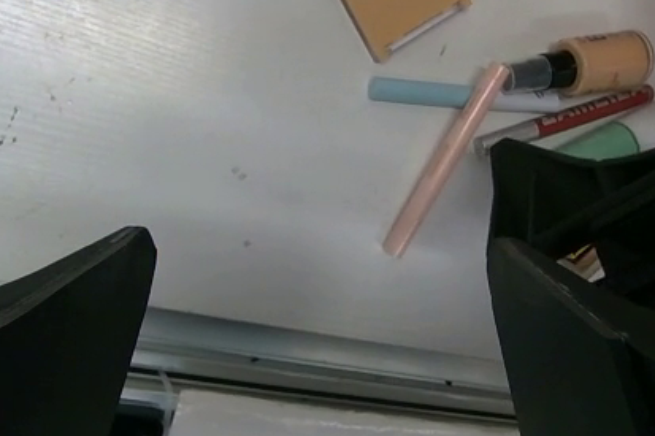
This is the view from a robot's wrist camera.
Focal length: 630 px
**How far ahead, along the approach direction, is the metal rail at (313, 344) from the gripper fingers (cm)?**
7.9 cm.

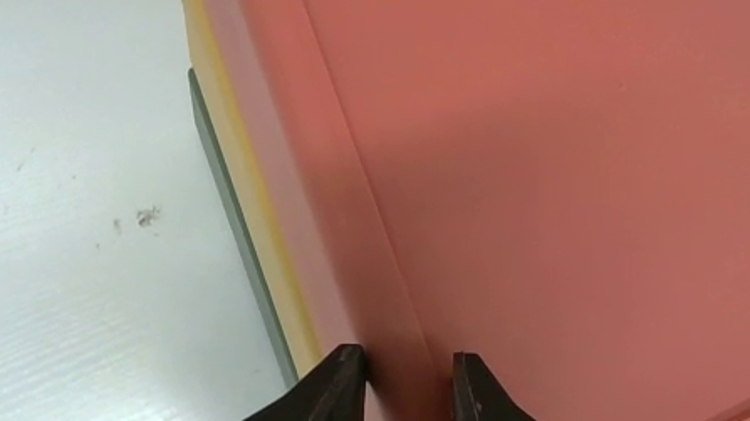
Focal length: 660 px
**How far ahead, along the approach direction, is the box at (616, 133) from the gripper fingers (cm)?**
6.0 cm.

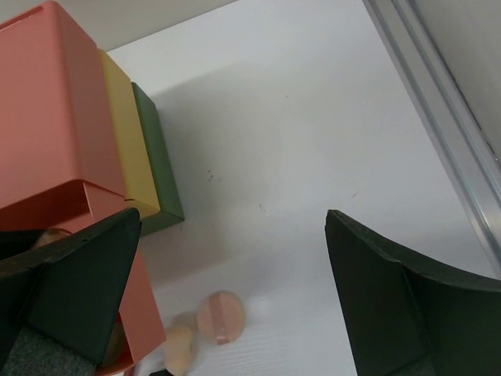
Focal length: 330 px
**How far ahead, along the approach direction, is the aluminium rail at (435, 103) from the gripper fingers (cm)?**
27.7 cm.

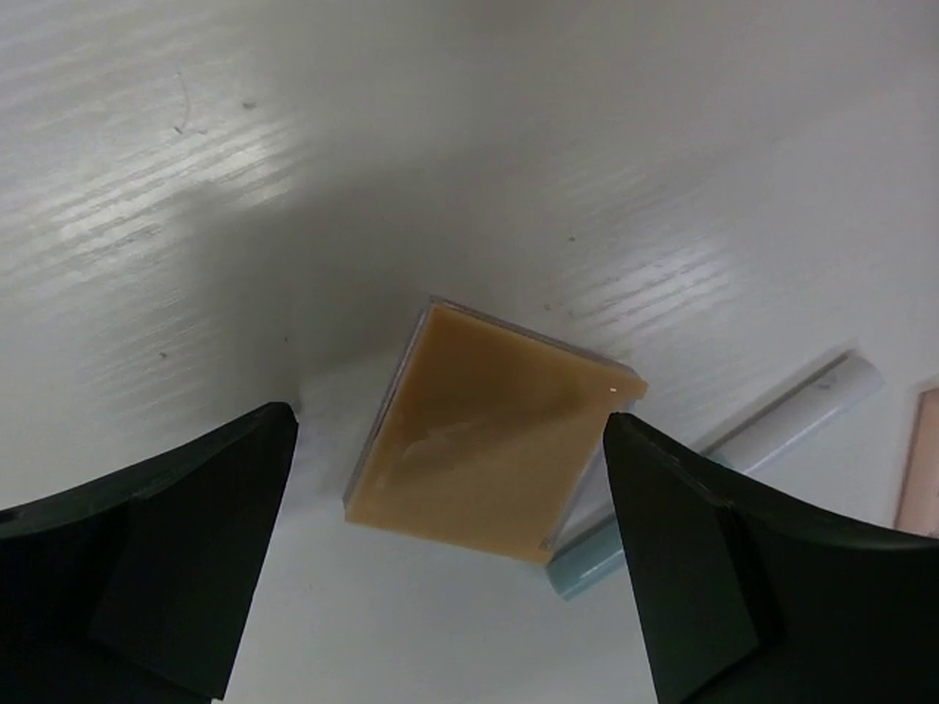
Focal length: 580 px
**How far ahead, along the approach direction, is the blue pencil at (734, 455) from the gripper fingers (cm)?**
1.3 cm.

